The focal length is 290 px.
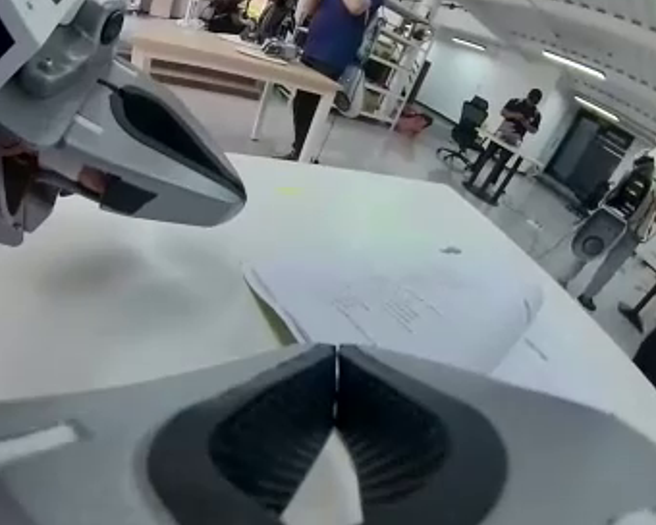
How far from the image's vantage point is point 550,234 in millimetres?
3448

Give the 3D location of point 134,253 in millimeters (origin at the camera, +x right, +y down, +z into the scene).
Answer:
(-141, -2, 192)

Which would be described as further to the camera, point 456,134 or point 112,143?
point 456,134

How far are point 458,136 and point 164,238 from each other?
4.97 meters

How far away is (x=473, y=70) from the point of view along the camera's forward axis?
479.4 cm

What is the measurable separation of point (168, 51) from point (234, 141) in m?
1.29

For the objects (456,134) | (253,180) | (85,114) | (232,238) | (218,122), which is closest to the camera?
(85,114)

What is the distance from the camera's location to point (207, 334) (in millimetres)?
173

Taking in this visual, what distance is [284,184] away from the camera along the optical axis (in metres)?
0.34

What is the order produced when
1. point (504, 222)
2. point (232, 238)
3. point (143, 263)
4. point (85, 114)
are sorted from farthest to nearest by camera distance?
1. point (504, 222)
2. point (232, 238)
3. point (143, 263)
4. point (85, 114)

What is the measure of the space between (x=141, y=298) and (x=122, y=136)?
106mm

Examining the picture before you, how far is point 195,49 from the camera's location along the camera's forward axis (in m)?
0.92

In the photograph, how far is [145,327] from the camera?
0.16 m

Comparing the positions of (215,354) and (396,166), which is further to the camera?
(396,166)

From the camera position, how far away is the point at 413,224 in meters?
0.38

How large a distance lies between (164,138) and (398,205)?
33.4cm

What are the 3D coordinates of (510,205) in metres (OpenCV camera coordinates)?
(2.640, -0.738, 3.709)

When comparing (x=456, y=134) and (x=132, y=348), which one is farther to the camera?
(x=456, y=134)

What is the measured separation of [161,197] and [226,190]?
0.124 feet

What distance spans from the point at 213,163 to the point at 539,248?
3712 mm

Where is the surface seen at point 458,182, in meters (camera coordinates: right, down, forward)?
(1.781, -1.045, 3.621)

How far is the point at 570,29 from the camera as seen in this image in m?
2.67

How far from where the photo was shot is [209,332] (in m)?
0.17
